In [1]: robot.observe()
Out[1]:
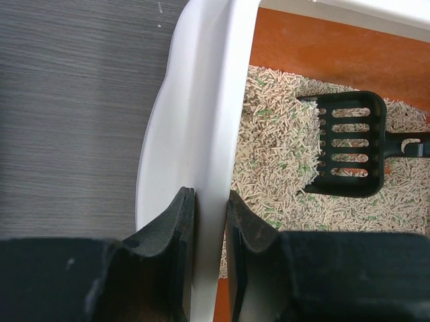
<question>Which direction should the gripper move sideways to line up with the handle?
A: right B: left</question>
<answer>A</answer>
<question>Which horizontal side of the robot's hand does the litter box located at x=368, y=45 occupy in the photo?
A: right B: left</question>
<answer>A</answer>
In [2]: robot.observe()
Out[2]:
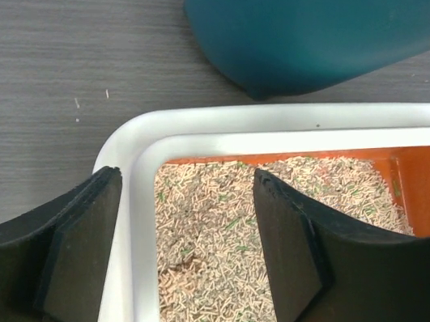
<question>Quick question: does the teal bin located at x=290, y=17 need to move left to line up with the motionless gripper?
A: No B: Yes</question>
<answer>B</answer>
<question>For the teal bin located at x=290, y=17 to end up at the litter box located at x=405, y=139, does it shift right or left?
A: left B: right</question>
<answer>B</answer>
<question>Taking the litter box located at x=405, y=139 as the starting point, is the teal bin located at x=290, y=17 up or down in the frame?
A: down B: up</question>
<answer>B</answer>
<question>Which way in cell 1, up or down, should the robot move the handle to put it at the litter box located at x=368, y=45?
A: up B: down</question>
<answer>A</answer>
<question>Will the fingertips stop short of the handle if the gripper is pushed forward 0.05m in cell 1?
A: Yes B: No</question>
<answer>A</answer>
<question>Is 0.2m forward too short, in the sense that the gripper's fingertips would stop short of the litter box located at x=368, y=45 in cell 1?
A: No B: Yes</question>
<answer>A</answer>
